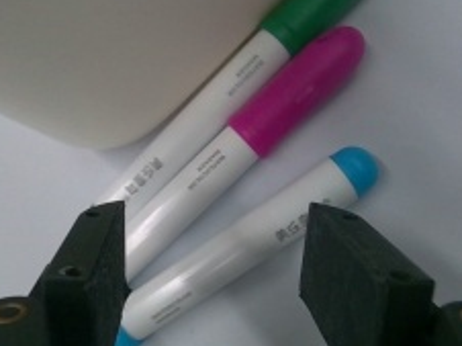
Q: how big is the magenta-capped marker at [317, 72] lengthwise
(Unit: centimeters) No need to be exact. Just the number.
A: 5
